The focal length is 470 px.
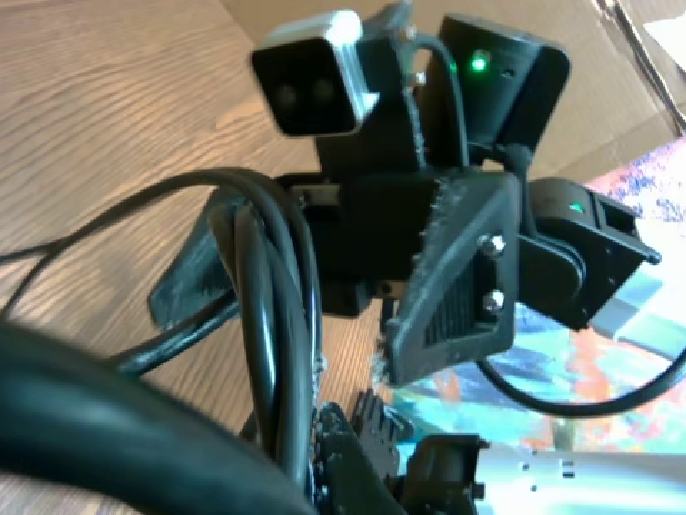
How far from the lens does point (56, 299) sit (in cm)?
35.4

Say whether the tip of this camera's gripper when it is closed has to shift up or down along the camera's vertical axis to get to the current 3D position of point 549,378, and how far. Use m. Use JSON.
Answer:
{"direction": "down", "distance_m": 0.226}

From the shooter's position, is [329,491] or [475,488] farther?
[475,488]

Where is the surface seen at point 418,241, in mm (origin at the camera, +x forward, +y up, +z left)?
(201, 7, -31)

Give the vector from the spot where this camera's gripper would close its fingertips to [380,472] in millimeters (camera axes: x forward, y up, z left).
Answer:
(415, -201, -48)

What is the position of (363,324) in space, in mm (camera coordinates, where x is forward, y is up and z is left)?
(661, -94, -28)

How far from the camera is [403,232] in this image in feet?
0.661

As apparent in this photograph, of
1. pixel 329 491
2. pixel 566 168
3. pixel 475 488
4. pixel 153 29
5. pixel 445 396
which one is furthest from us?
pixel 445 396

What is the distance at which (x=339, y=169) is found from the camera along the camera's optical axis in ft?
0.720

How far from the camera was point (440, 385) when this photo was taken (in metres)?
1.138

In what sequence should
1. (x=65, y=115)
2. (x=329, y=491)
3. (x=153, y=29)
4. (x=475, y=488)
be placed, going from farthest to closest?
(x=153, y=29) > (x=65, y=115) > (x=475, y=488) > (x=329, y=491)

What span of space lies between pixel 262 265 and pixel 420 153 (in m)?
0.133

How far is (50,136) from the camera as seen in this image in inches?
16.19

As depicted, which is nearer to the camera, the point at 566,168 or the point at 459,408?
the point at 566,168

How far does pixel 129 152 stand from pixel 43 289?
186 millimetres

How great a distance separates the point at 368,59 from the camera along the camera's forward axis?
181 millimetres

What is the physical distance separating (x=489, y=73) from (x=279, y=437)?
0.219 meters

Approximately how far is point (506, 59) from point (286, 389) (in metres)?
0.214

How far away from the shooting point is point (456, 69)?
9.31 inches

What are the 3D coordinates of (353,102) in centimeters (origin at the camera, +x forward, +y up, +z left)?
(18.5, 6.1, -0.4)

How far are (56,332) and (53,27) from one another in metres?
0.339

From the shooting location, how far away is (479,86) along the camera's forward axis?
0.241 m

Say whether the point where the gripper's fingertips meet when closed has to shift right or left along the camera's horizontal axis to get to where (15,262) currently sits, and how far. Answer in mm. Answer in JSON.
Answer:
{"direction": "left", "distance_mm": 247}

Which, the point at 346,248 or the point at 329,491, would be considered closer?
the point at 329,491

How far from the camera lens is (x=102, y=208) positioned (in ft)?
1.384

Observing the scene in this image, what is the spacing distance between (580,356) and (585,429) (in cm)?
22.7

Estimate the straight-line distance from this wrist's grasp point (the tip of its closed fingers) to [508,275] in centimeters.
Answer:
10.8
